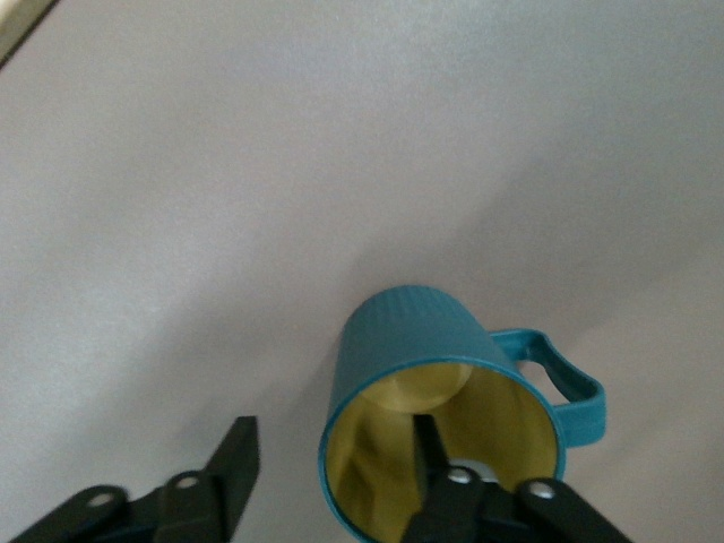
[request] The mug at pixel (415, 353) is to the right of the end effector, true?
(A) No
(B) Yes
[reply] (B) Yes
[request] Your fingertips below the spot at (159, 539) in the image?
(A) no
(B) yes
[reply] (A) no
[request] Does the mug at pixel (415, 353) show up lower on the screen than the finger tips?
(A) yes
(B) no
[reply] (B) no
